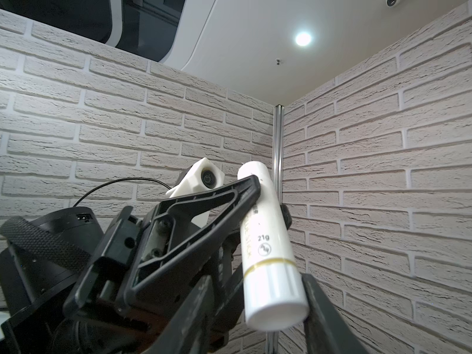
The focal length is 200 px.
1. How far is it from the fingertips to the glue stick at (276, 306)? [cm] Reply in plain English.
2.5 cm in a straight line.
